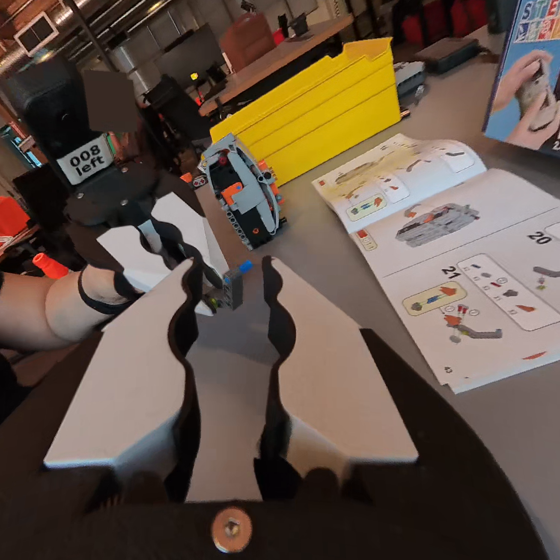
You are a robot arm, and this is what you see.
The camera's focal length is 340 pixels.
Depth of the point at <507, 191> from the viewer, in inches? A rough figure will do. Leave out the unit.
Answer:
11
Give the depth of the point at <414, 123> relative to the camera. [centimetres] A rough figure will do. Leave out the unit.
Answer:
48
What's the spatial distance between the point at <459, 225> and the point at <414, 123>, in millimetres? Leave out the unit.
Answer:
266
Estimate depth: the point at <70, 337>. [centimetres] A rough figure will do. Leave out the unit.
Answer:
42
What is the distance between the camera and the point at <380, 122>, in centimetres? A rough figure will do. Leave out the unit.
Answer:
51
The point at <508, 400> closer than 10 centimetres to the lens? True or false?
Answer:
False.
